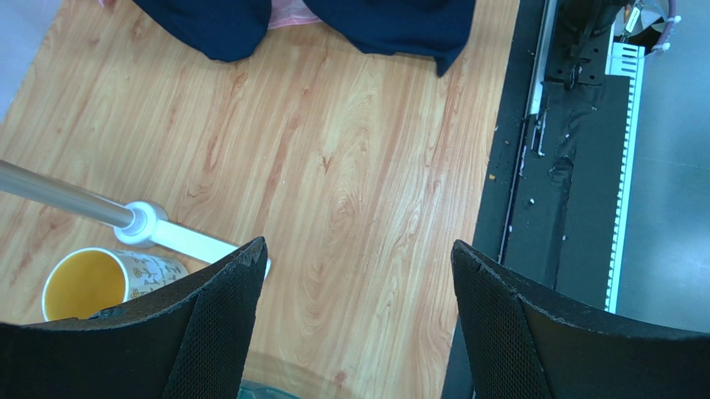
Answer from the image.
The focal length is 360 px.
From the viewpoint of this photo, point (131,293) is 13.4 in away.
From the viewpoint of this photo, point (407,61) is 19.6 in away.
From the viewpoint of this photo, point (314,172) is 18.7 in away.
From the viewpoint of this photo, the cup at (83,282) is 14.7 in away.
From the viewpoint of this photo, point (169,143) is 19.8 in away.
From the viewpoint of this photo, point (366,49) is 19.8 in away.
